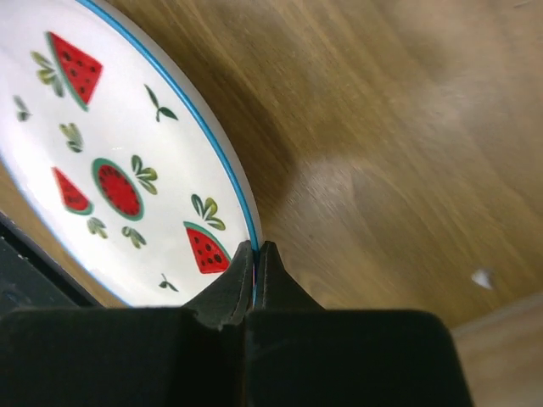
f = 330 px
Can you tell how much farther the camera is from the point at (x=343, y=231) than from the point at (x=428, y=24)? -> 6.0 centimeters.
farther from camera: the point at (x=59, y=284) than the point at (x=128, y=117)? Return a boolean. -> True
Distance of the point at (x=402, y=301) from the lens? -> 21.5 centimeters.
If you measured from the camera, would the point at (x=12, y=101) or the point at (x=75, y=234) be closer? -> The point at (x=12, y=101).
